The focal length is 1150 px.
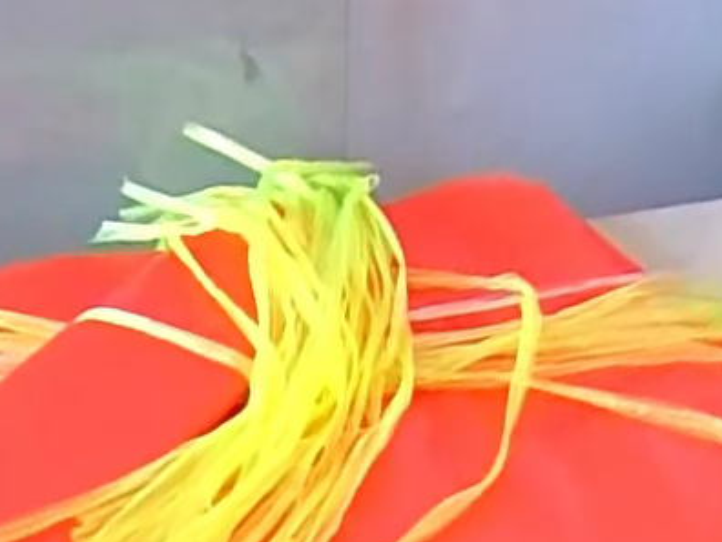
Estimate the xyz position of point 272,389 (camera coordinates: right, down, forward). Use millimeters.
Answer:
(-45, 60, 574)

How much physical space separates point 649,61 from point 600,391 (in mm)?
649

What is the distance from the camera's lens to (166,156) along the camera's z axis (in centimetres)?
93.8

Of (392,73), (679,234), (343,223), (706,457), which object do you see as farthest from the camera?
(392,73)

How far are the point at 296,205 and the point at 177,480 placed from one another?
0.880ft

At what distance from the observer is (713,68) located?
119.3cm

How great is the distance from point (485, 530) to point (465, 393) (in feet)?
0.306

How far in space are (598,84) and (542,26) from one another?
0.442 ft

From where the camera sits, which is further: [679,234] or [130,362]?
[679,234]

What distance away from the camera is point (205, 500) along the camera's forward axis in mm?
507

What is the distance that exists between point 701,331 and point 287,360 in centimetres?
22.2

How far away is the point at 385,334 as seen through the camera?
2.102 ft

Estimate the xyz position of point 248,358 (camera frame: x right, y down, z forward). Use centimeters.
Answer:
(-6.0, 4.7, 60.7)

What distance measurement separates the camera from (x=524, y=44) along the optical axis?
1137 mm

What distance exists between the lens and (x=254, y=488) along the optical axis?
1.718ft

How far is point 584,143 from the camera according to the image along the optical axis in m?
1.309

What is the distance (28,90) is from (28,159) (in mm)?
55

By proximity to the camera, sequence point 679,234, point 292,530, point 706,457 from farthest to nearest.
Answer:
point 679,234, point 706,457, point 292,530

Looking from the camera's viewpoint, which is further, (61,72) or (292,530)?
(61,72)

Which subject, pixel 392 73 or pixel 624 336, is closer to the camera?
pixel 624 336

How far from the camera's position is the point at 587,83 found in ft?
3.996

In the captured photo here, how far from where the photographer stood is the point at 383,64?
1.070 m

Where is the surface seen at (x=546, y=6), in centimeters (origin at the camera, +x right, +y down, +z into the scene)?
(16.1, -23.3, 107.4)
